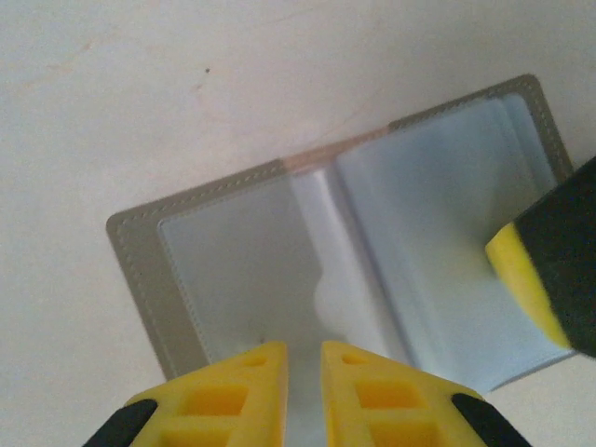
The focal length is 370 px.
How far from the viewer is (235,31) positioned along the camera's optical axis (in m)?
0.13

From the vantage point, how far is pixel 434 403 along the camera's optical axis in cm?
6.0

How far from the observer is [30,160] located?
12.9 cm

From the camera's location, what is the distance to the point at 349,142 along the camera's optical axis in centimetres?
13.4

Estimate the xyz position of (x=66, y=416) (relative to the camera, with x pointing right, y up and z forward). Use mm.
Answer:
(-82, -68, 127)

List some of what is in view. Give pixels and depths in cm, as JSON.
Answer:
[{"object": "table", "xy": [186, 74], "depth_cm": 13.2}]

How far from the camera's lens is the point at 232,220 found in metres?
0.13

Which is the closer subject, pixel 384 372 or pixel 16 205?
pixel 384 372

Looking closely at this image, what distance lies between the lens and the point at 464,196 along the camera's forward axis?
0.434ft

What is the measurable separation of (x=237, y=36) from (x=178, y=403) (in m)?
0.12

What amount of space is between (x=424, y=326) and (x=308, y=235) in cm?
5.3

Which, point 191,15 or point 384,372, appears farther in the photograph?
point 191,15

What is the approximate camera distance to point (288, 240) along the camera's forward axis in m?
0.13

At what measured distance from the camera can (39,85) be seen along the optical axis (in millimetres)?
129

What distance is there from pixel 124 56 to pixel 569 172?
0.17 m

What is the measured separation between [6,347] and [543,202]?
0.565ft

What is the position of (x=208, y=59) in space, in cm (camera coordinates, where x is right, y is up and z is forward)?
(-3.3, 6.0, 13.2)
